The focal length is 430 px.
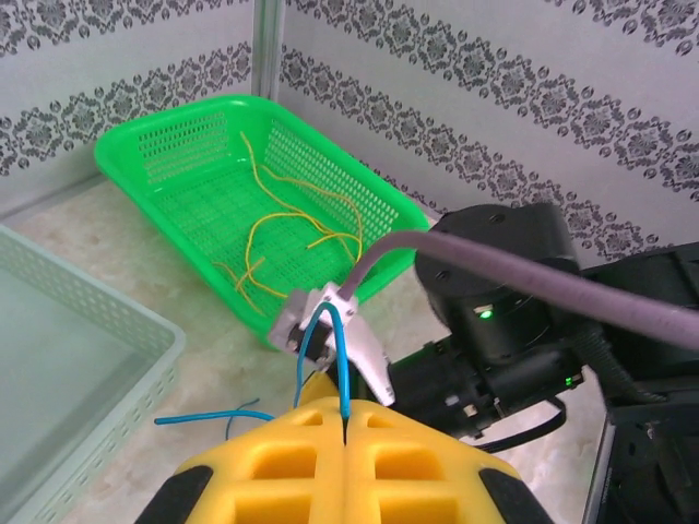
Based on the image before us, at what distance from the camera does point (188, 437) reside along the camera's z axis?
399mm

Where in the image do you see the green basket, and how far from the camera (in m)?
(153,142), 0.557 m

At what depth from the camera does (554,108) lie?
56.2 centimetres

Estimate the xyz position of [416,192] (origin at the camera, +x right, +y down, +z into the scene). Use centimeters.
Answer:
(13.2, -12.9, 76.4)

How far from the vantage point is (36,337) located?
429 mm

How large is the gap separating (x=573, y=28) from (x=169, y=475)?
0.644 meters

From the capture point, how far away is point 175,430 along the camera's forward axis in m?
0.401

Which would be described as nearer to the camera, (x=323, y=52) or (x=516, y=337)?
(x=516, y=337)

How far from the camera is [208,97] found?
732mm

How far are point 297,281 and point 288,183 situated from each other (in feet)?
0.579

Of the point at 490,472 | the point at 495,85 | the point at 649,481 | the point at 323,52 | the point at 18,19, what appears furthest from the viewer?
the point at 323,52

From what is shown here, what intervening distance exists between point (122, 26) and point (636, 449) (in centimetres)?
79.2

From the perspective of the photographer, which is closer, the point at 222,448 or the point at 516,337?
the point at 222,448

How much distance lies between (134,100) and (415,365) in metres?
0.581

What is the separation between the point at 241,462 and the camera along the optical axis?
6.6 cm

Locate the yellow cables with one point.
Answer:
(289,213)

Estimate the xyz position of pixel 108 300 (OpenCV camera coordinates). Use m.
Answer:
(-0.218, 0.033, 0.398)

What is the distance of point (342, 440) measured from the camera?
0.073 metres

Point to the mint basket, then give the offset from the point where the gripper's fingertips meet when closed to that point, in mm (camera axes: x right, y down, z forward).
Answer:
[87, 349], offset (-258, 51, 337)

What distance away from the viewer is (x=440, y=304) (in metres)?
0.193
